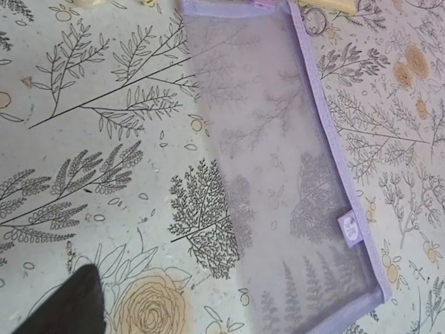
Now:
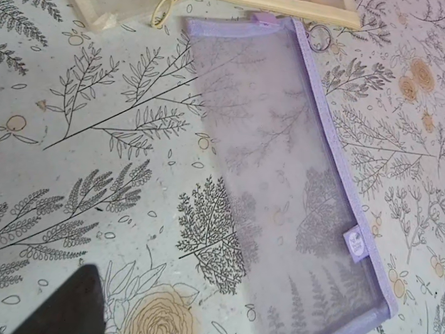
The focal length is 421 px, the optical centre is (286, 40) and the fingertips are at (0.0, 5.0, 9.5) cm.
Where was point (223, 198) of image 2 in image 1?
[216, 181]
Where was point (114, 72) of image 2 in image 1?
[104, 50]
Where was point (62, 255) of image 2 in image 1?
[49, 238]
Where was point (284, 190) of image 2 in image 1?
[279, 174]
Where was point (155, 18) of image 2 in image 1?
out of view
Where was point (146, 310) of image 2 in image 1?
[136, 294]
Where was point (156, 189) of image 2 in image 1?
[148, 171]
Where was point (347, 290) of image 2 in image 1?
[341, 275]
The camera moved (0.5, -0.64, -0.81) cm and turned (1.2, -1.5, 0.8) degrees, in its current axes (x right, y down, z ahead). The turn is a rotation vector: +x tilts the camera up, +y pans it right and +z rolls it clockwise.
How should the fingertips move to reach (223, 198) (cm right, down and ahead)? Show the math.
Same point in image 1: (216, 181)
Lens distortion: small
Without the rotation = (216, 181) rotated by (-1.2, 1.5, -0.8) degrees = (229, 191)
Parallax in y = 191 - 198 = -7 px, too small to triangulate
Depth by eye ~ 27.2 cm
Right of the camera ~ -4.1 cm
Down from the camera ~ 9.5 cm
From the fingertips = (right, down, depth) - fingertips = (-4.1, 9.5, 27.2) - (0.0, 5.0, 9.5) = (-4.1, 4.5, 17.7) cm
Is that point where the fingertips would close? no
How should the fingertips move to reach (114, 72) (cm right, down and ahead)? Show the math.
Same point in image 1: (104, 50)
Lens distortion: small, but non-square pixels can throw off triangulation
Depth by eye ~ 26.2 cm
Right of the camera ~ -10.7 cm
Down from the camera ~ 1.8 cm
From the fingertips = (right, down, depth) - fingertips = (-10.7, 1.8, 26.2) - (0.0, 5.0, 9.5) = (-10.7, -3.2, 16.7) cm
Is that point where the fingertips would close? no
